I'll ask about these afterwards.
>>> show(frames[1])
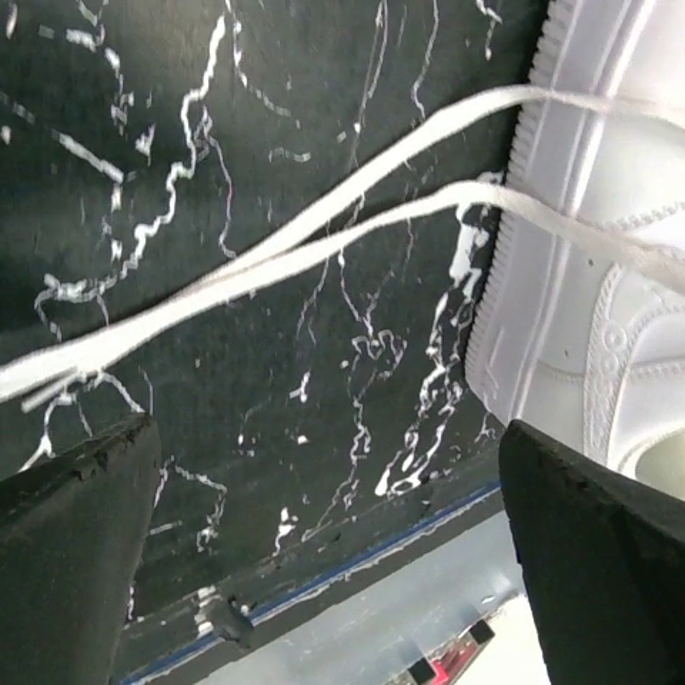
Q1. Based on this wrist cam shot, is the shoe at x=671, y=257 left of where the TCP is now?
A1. no

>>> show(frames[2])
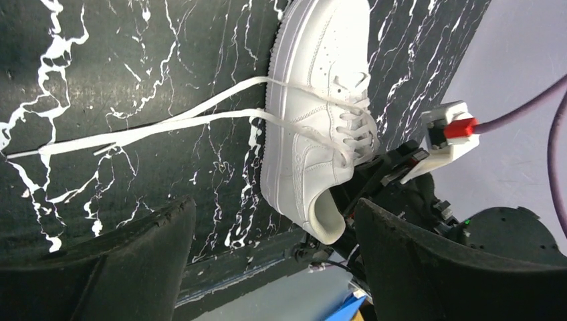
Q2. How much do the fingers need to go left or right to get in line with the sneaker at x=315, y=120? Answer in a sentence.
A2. The sideways correction needed to align the end effector with the sneaker at x=315, y=120 is 41 mm to the right.

